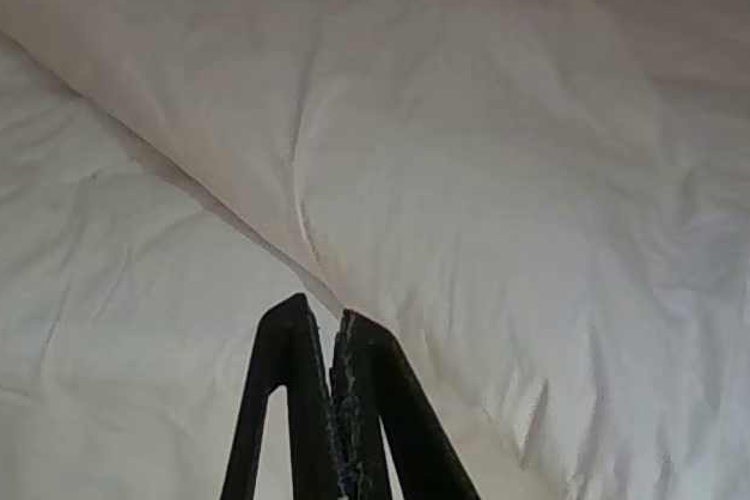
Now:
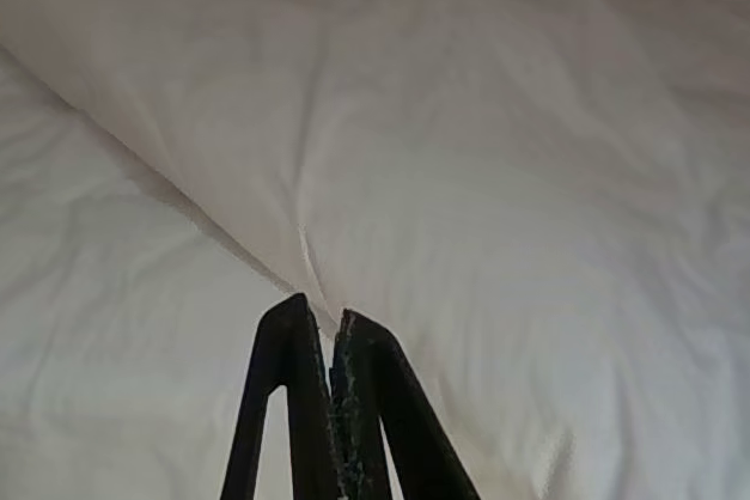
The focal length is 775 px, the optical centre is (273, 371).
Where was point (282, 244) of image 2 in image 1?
[279, 214]
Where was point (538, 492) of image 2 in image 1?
[519, 440]
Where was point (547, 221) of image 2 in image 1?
[526, 191]
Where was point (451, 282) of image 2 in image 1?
[436, 247]
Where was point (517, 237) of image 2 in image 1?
[498, 205]
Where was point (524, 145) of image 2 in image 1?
[506, 123]
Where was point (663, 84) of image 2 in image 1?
[642, 72]
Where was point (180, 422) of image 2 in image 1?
[182, 383]
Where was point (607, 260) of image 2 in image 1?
[582, 226]
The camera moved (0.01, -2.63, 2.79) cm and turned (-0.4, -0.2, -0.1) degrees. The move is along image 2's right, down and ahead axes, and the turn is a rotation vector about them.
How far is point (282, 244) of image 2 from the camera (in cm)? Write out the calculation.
In image 1: (279, 214)
Lens distortion: small
Without the rotation = (279, 214) rotated by (0.4, 0.2, 0.1) degrees = (282, 208)
Shift in y = 208 − 244 = -36 px
Pixels from centre = 208 − 371 = -163 px
Depth = (focal length × move down − pixels from centre × move ahead) ÷ shift = (775 × (-2.63) − (-163) × 2.79) ÷ (-36) = (-2038.25 − (-454.77)) ÷ (-36) = -1583.48 ÷ (-36) = 44.0 cm
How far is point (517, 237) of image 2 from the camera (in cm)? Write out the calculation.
In image 1: (498, 205)
Lens distortion: small
Without the rotation = (498, 205) rotated by (0.4, 0.2, 0.1) degrees = (502, 200)
Shift in y = 200 − 237 = -37 px
Pixels from centre = 200 − 371 = -171 px
Depth = (focal length × move down − pixels from centre × move ahead) ÷ shift = (775 × (-2.63) − (-171) × 2.79) ÷ (-37) = (-2038.25 − (-477.09)) ÷ (-37) = -1561.16 ÷ (-37) = 42.2 cm
